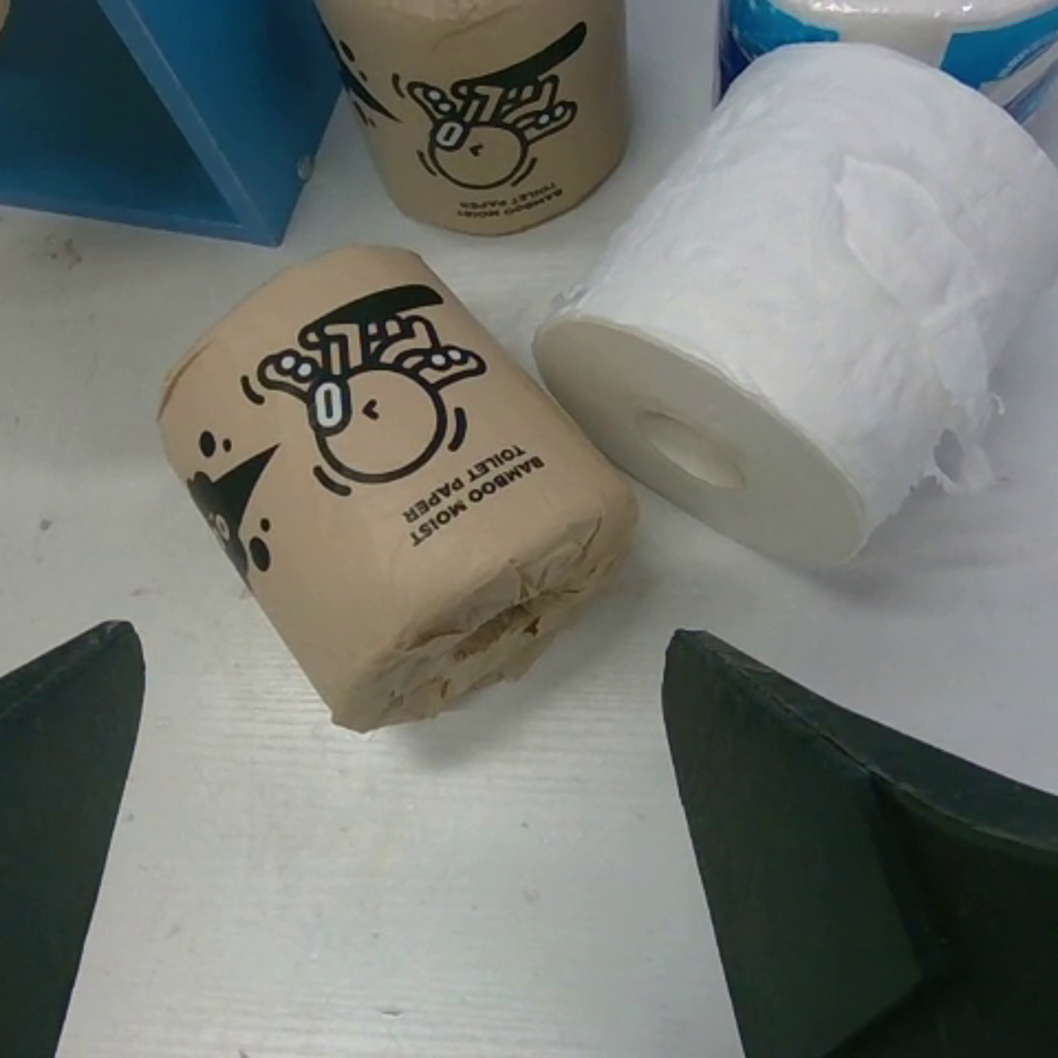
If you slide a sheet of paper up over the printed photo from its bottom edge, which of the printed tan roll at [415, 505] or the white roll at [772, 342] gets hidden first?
The printed tan roll.
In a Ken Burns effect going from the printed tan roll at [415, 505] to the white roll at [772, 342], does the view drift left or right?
Right.
